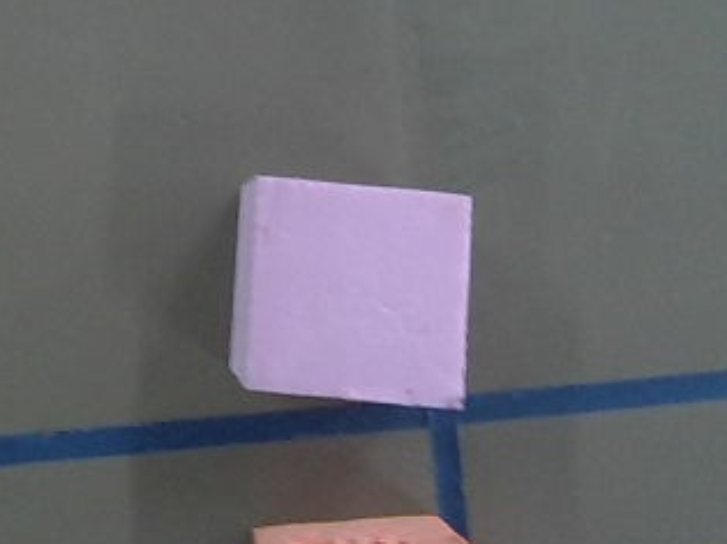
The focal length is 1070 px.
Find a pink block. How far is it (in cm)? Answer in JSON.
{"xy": [351, 273], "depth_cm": 30.0}
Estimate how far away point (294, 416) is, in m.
0.353
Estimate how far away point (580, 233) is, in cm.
36.6
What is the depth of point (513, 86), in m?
0.369
